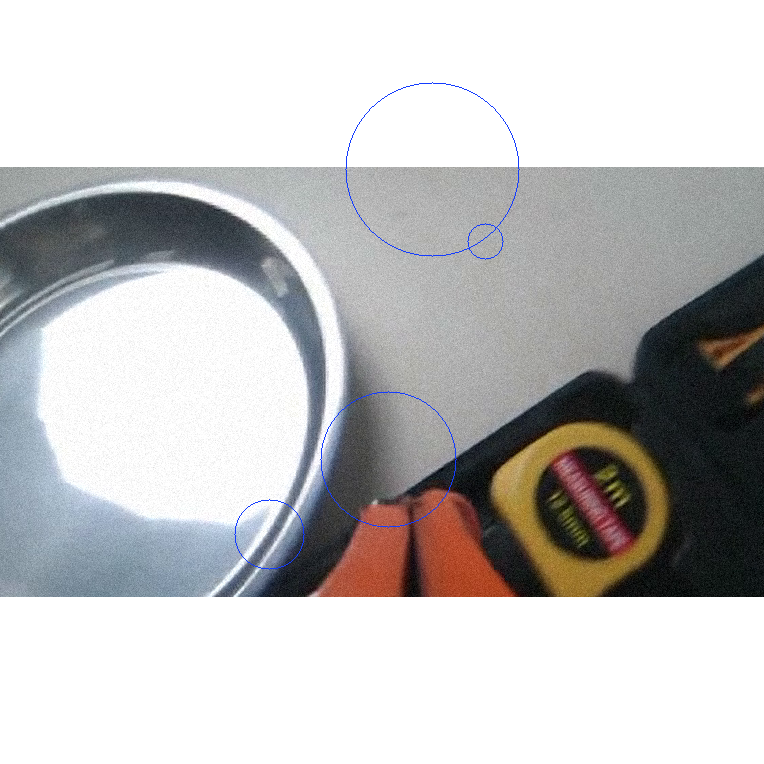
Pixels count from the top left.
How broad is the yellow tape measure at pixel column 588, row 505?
Around 5.8 cm, I'd say.
